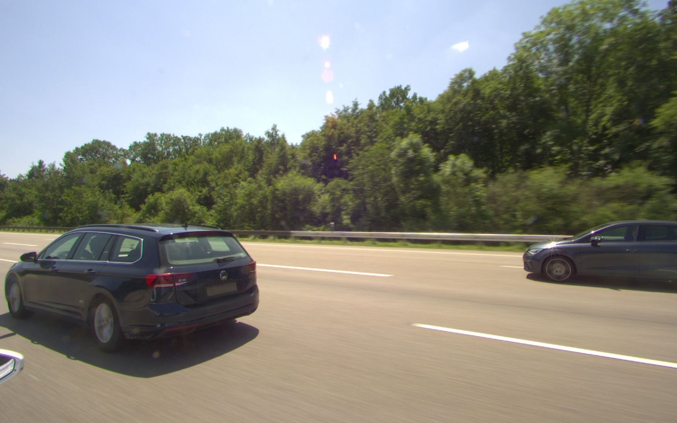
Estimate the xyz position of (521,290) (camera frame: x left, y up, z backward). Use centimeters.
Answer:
(-390, -163, -754)

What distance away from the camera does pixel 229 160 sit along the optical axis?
61.3 metres

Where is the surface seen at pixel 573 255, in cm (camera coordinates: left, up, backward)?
(-565, -103, -851)

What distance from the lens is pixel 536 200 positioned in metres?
22.6

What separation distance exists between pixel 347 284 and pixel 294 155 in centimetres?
4035

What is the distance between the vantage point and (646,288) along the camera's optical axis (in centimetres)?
779

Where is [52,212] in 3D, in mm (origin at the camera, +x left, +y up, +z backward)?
(46559, -154, -57402)

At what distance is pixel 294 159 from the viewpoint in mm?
47066

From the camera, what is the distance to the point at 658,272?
7.46 metres

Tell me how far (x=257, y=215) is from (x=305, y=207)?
474 centimetres

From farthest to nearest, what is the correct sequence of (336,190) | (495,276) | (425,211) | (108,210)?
(108,210)
(336,190)
(425,211)
(495,276)

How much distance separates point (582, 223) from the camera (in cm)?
1940

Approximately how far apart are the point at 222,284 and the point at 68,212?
6393 cm

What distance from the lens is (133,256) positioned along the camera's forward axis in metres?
4.26

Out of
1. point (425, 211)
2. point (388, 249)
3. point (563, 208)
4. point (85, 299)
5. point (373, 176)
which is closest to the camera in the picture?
point (85, 299)

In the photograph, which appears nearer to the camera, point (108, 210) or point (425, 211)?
point (425, 211)

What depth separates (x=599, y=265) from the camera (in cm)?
795

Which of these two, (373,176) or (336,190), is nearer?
(373,176)

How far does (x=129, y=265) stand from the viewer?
429cm

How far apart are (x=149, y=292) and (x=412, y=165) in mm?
22508

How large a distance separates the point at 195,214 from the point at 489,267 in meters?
35.8

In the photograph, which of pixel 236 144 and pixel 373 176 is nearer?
pixel 373 176

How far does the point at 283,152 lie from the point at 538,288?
3978cm
